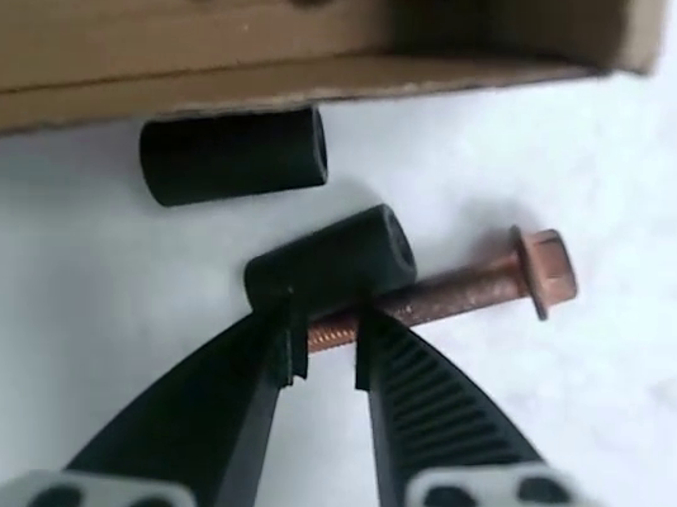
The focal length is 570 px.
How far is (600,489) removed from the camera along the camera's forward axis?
150mm

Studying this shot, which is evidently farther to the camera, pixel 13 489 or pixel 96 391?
pixel 96 391

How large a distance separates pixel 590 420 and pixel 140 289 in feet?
0.359

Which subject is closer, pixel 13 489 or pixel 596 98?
pixel 13 489

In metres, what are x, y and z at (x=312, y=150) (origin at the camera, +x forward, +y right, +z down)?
(0.099, -0.005, -0.018)

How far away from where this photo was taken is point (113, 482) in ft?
0.252

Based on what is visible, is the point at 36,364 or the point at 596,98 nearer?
the point at 596,98

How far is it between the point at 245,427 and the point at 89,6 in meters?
0.075

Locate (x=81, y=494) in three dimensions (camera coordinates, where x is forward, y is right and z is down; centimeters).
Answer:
(7.4, -3.3, 3.1)

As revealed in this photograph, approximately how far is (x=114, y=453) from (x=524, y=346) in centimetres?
8.7

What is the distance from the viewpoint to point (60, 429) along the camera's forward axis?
144mm

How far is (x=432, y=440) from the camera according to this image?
0.294 feet

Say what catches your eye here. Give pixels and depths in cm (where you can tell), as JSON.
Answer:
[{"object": "copper bolt", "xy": [486, 285], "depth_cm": 11.5}, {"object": "cardboard box", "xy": [284, 58]}, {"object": "black sleeve", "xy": [336, 255], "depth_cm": 11.5}]

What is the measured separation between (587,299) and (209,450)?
83mm

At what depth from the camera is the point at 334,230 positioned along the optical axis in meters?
0.115

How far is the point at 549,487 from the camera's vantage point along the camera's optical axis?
78 millimetres

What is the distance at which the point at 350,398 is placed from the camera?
13.8cm

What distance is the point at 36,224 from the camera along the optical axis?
0.117m
